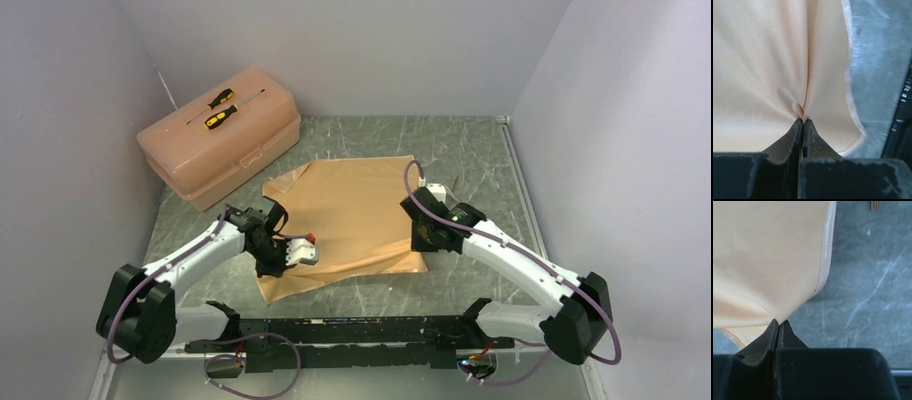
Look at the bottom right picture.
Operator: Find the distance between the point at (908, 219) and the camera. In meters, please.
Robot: The depth is 0.231 m.
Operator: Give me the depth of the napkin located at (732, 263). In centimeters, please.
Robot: Approximately 22.5 cm.
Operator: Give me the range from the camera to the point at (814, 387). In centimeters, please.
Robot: 3.0 cm from the camera.
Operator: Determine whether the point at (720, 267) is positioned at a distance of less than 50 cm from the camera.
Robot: Yes.
